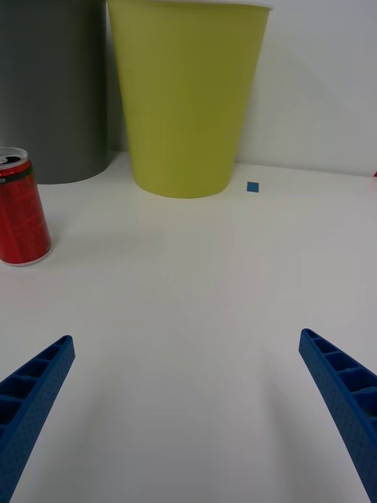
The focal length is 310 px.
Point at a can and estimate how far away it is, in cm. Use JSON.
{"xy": [22, 208], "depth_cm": 27.5}
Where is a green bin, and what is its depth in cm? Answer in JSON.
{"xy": [189, 95], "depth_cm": 35.8}
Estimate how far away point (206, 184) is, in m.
0.448
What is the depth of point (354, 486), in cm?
17.1
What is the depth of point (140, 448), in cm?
18.0
